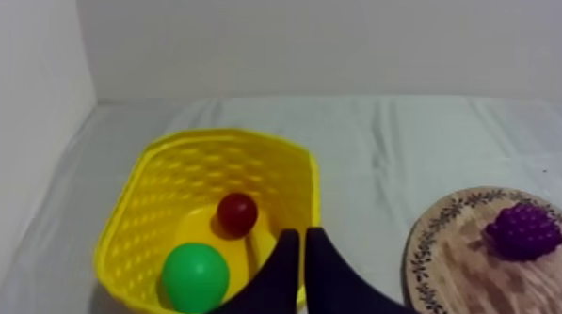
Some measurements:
nearest pick (pixel (489, 130), pixel (237, 255)): pixel (237, 255)
farther of pixel (149, 176) and pixel (449, 63): pixel (449, 63)
pixel (131, 230) distance from lens: 12.5 in
pixel (471, 285) z distance from camera: 13.2 in
pixel (425, 56) depth: 24.0 in
